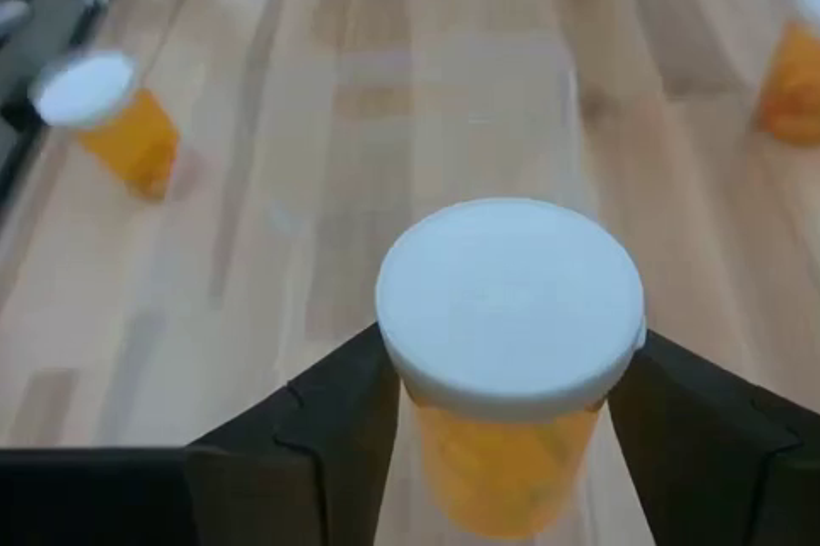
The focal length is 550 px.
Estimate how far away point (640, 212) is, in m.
0.245
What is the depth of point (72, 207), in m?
0.302
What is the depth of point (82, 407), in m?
0.237
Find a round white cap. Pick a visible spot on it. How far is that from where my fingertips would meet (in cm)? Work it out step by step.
Where the fingertips would meet: pixel (505, 340), depth: about 10.9 cm
Round white cap: pixel (84, 89), depth: about 24.6 cm
Forward = object depth - fingertip depth = 24.6 - 10.9 = 13.7 cm
Right of the fingertips: about -17.6 cm
Down from the fingertips: about -8.9 cm
Total distance = sqrt(forward^2 + right^2 + down^2) = sqrt(13.7^2 + (-17.6)^2 + (-8.9)^2) = 24.0 cm
